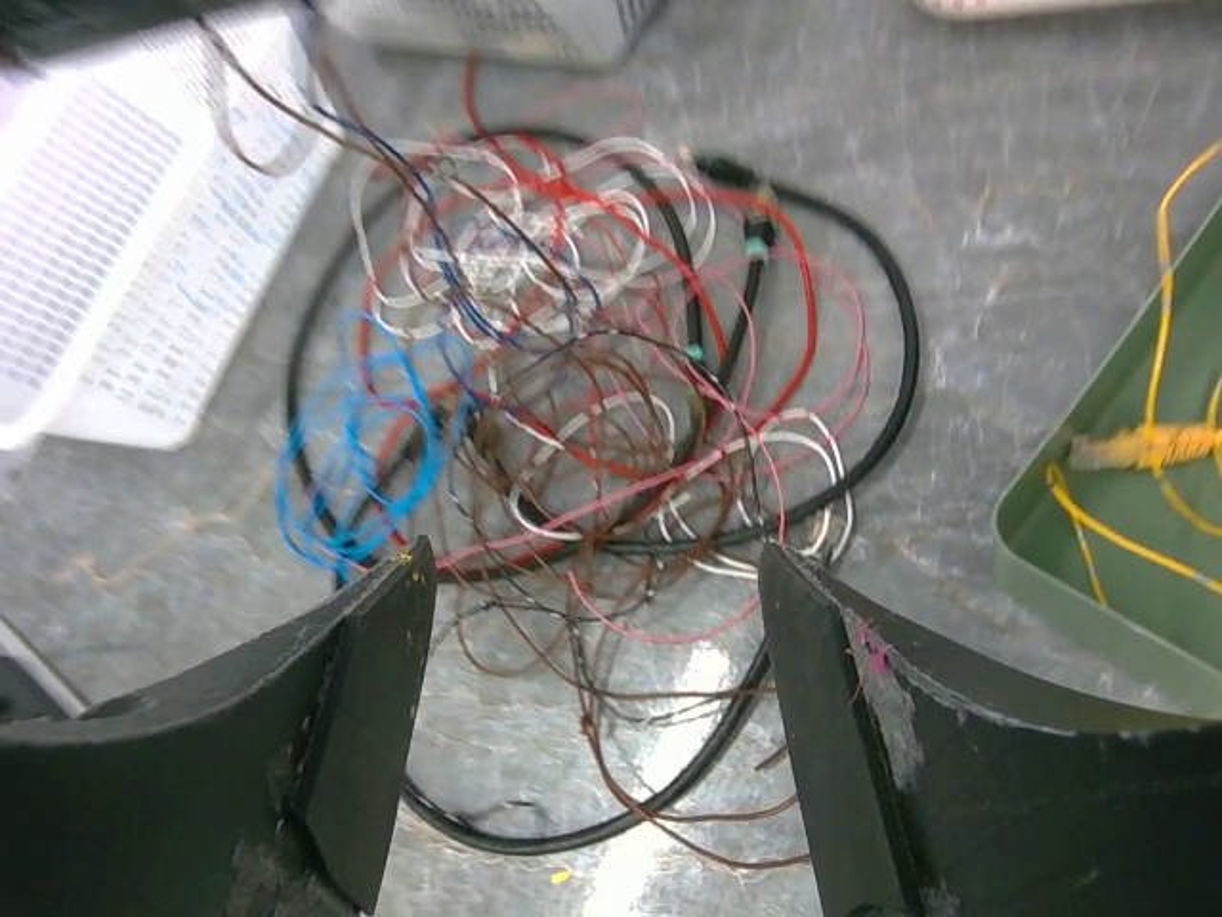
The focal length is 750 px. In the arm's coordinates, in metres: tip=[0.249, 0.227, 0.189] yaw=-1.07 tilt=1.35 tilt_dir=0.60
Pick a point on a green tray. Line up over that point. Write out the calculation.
Green tray: at (1180, 654)
Spot straight below the gripper: (784, 691)
Error right in the image: about 0.119 m
Error up in the image: about -0.008 m (as if seen from straight overhead; perspective puts the point's pixel above the landing spot)
Image right, in the arm's axes = (cos(yaw), sin(yaw)) = (cos(-1.07), sin(-1.07)) = (0.480, -0.877)
Image up, in the arm's axes = (-sin(yaw), cos(yaw)) = (0.877, 0.480)
Move = error right * image right + error up * image up = 0.119 * (0.480, -0.877) + (-0.008) * (0.877, 0.480) = (0.050, -0.108) m
Target = tip + move = (0.249, 0.227) + (0.050, -0.108) = (0.299, 0.119) m
Distance to move = sqrt(0.050^2 + (-0.108)^2) = 0.119 m
Already lined up (within 0.02 m)? 0.119 >= 0.02, so no
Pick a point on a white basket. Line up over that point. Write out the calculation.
White basket: at (579, 33)
Spot straight below the gripper: (784, 691)
Error right in the image: about -0.068 m
Error up in the image: about 0.374 m
Image right, in the arm's axes = (cos(yaw), sin(yaw)) = (cos(-1.07), sin(-1.07)) = (0.480, -0.877)
Image up, in the arm's axes = (-sin(yaw), cos(yaw)) = (0.877, 0.480)
Move = error right * image right + error up * image up = -0.068 * (0.480, -0.877) + 0.374 * (0.877, 0.480) = (0.295, 0.239) m
Target = tip + move = (0.249, 0.227) + (0.295, 0.239) = (0.544, 0.466) m
Distance to move = sqrt(0.295^2 + 0.239^2) = 0.380 m
Already lined up (within 0.02 m)? 0.380 >= 0.02, so no
